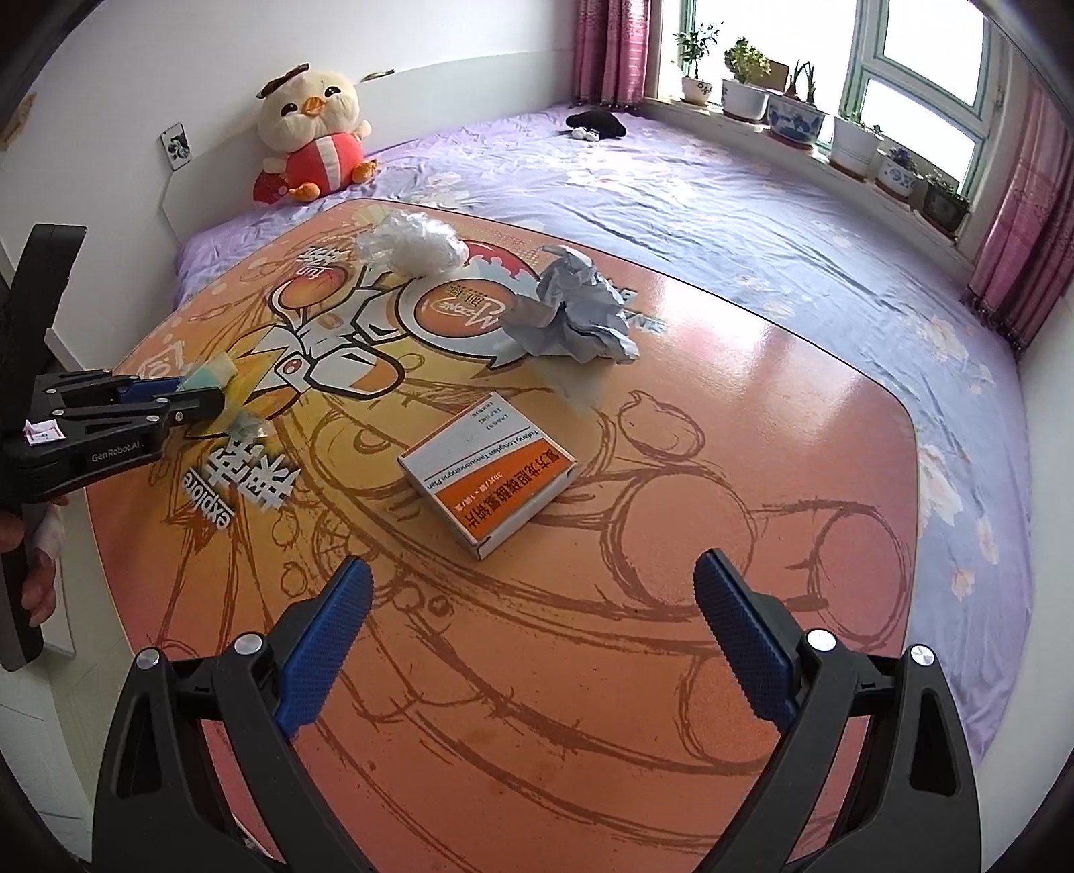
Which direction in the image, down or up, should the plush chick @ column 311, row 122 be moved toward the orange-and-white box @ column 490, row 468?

down

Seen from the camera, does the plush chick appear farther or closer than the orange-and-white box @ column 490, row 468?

farther

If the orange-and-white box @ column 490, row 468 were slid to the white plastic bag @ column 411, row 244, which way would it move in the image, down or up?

up

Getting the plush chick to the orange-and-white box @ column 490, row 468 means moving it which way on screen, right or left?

right

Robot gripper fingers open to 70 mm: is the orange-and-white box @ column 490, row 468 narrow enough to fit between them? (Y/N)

Y

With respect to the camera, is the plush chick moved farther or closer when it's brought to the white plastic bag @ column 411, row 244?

closer

